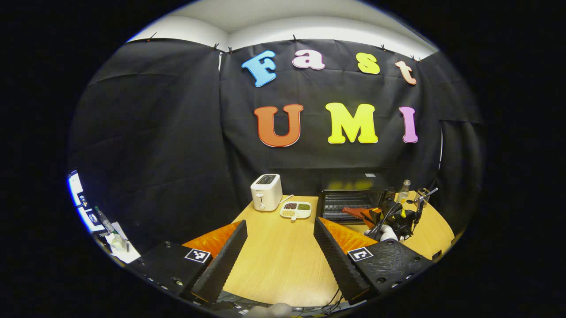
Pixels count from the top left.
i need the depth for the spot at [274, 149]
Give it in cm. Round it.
86 centimeters.
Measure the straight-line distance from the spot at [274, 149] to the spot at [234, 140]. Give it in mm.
261 millimeters.
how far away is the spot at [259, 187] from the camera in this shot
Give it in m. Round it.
0.63 meters.
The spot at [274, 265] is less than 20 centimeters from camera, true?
No.
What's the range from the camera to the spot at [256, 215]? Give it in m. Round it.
0.62 meters.
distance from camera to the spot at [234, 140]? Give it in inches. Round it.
33 inches.
